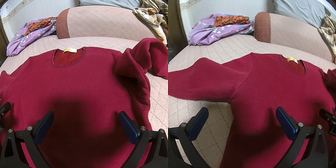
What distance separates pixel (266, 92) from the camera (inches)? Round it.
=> 6 inches.
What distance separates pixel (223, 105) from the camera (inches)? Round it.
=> 6 inches.
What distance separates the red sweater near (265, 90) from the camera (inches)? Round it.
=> 6 inches.
